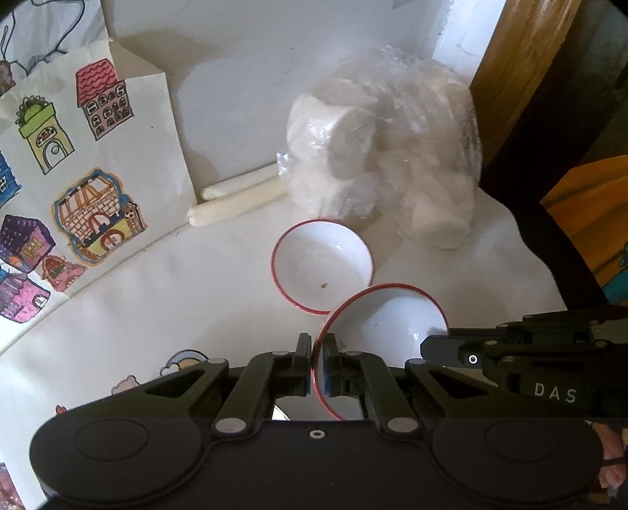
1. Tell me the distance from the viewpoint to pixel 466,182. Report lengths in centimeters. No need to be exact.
25 cm.
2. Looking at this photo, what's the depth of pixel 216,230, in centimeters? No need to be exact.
30 cm.
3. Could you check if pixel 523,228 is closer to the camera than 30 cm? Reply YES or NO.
NO.
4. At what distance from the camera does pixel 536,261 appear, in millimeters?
322 mm.
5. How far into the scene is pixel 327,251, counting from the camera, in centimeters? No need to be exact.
29 cm.
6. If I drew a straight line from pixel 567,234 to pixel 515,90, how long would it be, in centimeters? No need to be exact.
40 cm.
